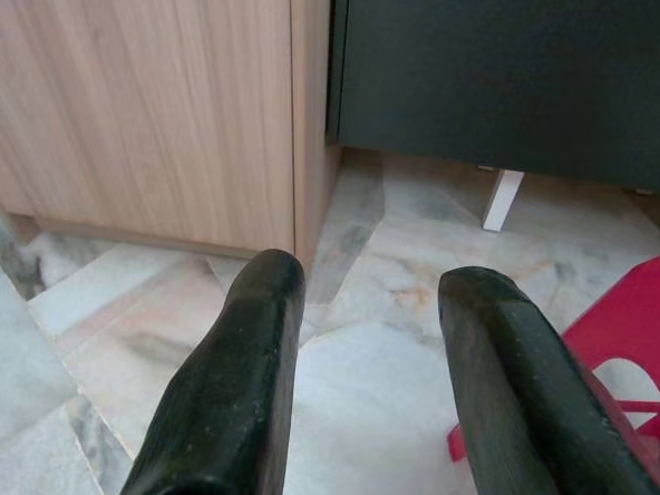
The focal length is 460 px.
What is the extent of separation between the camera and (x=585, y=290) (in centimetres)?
89.5

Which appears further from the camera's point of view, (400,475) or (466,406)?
(400,475)

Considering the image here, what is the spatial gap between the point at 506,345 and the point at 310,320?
2.483 ft

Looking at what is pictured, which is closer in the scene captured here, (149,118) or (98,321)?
(149,118)

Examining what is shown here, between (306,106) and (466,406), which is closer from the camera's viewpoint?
(466,406)

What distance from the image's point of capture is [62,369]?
720mm

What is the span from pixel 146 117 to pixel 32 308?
41.6cm

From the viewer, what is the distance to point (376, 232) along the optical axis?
0.985 metres

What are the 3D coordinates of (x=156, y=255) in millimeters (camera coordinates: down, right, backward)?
(17, -341, -900)

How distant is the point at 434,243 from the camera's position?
3.178 feet

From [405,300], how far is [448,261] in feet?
0.481

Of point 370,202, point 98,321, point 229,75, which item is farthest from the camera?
point 370,202

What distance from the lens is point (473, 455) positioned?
0.269 ft

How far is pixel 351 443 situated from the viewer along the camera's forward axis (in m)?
0.661

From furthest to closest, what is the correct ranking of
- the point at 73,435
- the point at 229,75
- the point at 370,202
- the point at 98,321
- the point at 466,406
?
the point at 370,202 → the point at 98,321 → the point at 73,435 → the point at 229,75 → the point at 466,406

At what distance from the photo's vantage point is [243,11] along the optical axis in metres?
0.524

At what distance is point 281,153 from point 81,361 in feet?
1.522

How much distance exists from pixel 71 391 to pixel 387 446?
486 millimetres

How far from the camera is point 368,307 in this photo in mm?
840

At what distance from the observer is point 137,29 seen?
561 millimetres

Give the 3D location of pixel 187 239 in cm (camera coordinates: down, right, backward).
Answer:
(-1.4, -25.2, -81.0)

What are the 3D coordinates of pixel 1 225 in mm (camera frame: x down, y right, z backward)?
(-44, -669, -936)

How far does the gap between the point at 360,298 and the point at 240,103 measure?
0.417 m
